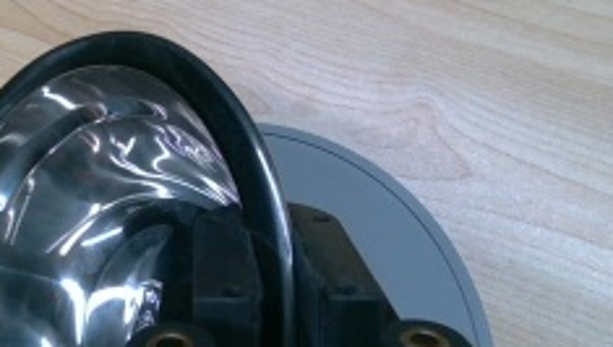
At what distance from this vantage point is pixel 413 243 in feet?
0.57

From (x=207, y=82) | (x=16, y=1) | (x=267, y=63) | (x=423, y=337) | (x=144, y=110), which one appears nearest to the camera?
(x=423, y=337)

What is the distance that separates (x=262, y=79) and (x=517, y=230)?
9.6cm

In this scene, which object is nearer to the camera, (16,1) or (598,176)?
(598,176)

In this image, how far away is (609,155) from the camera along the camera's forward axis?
7.19 inches

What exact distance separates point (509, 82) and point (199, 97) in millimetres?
119

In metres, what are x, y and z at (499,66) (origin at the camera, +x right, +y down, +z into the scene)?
(0.061, -0.034, 0.197)

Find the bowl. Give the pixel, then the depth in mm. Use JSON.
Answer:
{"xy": [58, 277], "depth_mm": 157}

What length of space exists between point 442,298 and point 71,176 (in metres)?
0.11

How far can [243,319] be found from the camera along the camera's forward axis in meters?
0.08

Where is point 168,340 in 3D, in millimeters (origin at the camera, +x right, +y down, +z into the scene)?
(-18, 21, 69)

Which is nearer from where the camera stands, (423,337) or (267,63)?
(423,337)

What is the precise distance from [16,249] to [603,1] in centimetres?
20.0

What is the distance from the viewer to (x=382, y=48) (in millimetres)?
204

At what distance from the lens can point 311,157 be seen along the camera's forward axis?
0.19 metres

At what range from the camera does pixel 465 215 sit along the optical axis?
179 mm

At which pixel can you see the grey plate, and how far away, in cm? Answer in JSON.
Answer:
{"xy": [395, 223], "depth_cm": 17.6}

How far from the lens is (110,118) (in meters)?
0.15

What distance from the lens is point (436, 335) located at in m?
0.07
